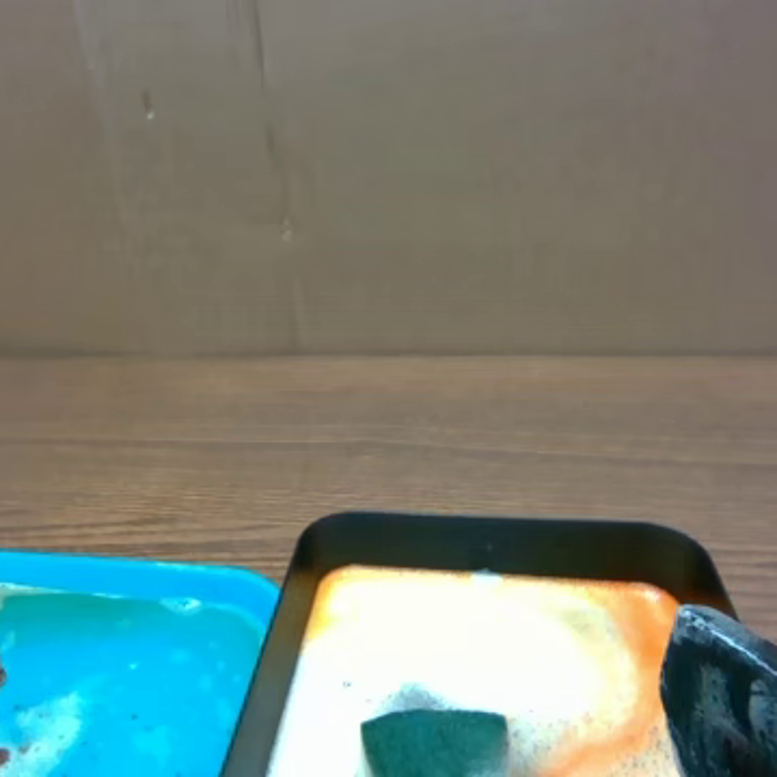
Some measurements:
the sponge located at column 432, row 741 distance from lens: 25 cm.
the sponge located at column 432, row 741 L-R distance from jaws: Right 4 cm.
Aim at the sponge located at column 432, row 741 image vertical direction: Down.
